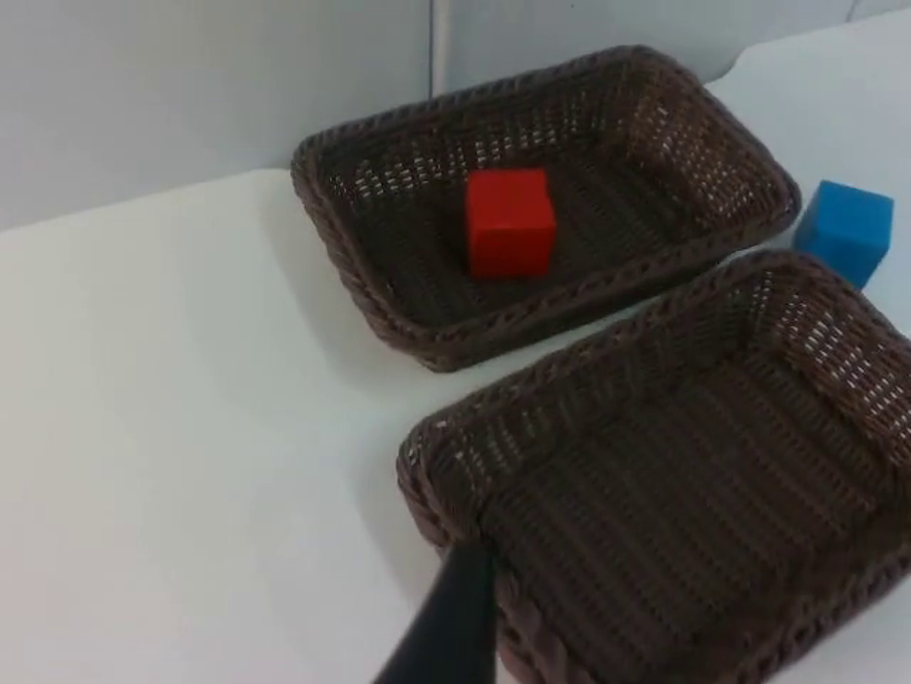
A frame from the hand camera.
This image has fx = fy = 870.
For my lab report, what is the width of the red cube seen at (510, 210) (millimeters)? Looks like 53 millimeters.
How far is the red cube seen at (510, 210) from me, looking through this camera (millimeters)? About 537 millimeters from the camera.
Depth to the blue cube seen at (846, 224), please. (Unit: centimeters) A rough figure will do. The blue cube seen at (846, 224) sits about 57 centimeters away.
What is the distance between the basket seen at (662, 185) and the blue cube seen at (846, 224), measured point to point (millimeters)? 126 millimeters
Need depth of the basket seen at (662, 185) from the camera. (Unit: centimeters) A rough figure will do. Looks like 63 centimeters.
